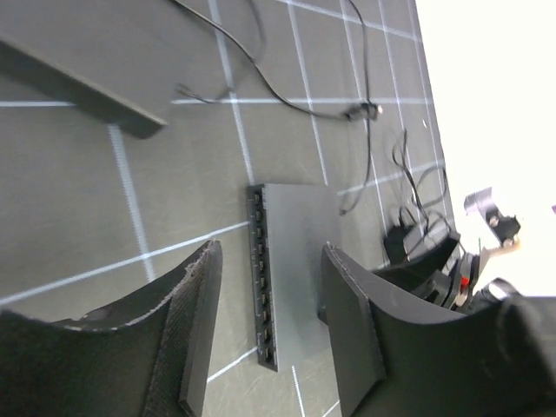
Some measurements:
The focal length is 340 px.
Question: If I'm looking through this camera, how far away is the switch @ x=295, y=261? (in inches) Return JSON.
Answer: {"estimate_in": 12.0}

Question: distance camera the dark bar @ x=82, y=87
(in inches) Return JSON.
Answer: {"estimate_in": 7.6}

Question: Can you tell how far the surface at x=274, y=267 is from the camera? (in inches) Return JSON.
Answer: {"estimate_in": 11.3}

